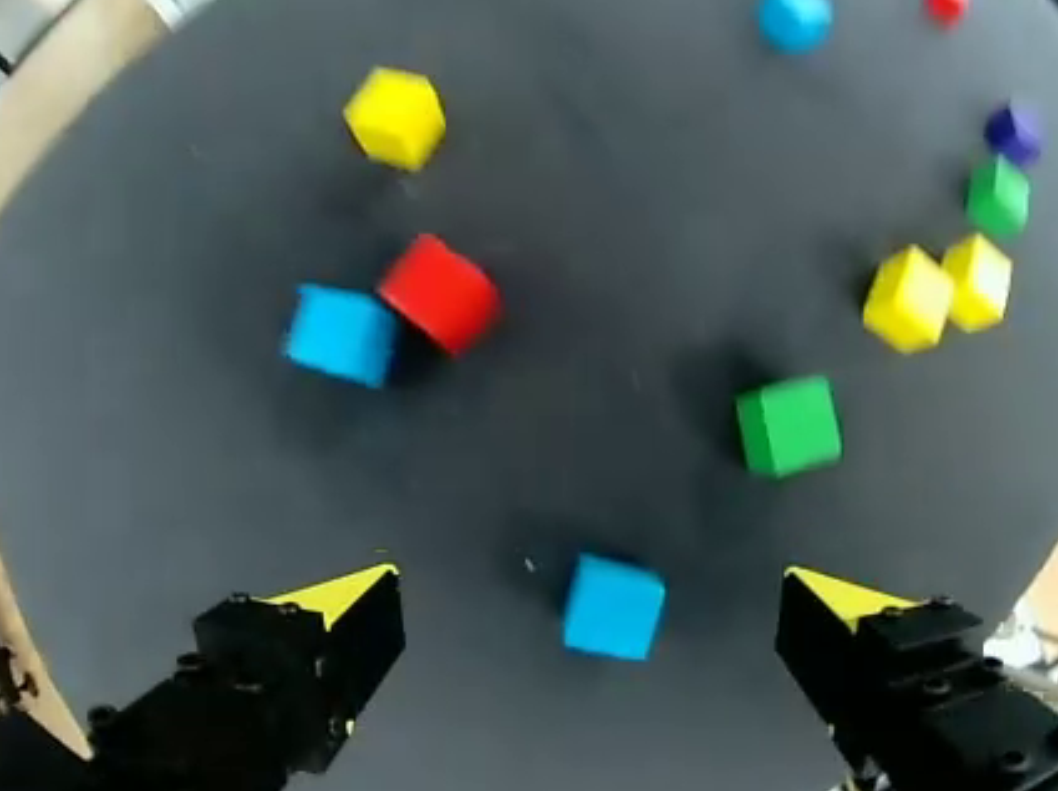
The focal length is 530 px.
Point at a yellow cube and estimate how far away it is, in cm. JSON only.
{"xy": [397, 113], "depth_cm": 19.7}
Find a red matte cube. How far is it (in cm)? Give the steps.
Pixel: (434, 287)
Edges: (418, 326), (470, 259)
Size in the image = √((470 - 418)² + (326 - 259)²) = 85 px
True size ≈ 3.2 cm
Distance from the camera = focal length × true size / size in the image = 530 × 3.2 / 85 = 20.0 cm
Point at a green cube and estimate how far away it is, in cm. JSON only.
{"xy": [790, 424], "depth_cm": 18.5}
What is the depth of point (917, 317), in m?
0.195
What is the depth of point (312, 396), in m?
0.205
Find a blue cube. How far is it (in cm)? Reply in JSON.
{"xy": [618, 598], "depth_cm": 17.2}
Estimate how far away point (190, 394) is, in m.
0.201
